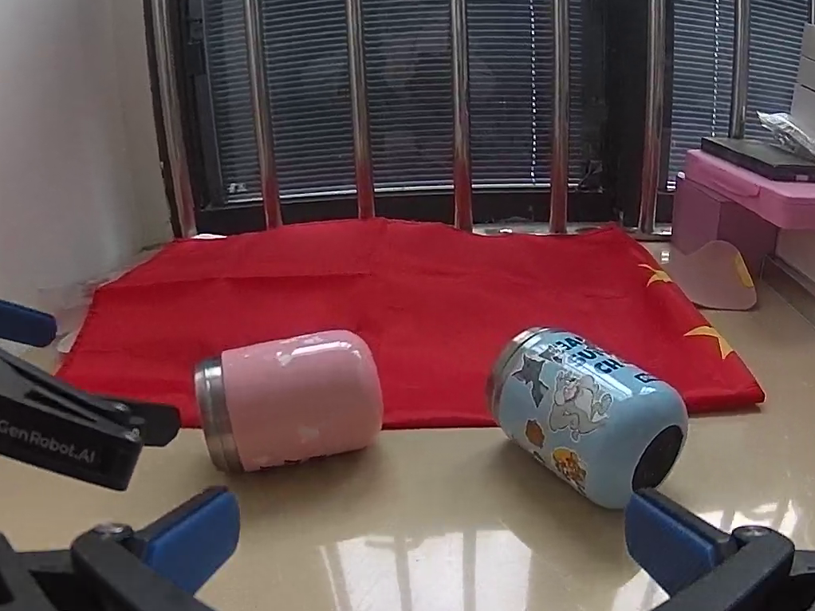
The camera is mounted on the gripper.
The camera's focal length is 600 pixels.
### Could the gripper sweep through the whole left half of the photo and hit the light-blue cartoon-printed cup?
no

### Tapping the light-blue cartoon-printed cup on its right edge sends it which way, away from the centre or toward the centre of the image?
toward the centre

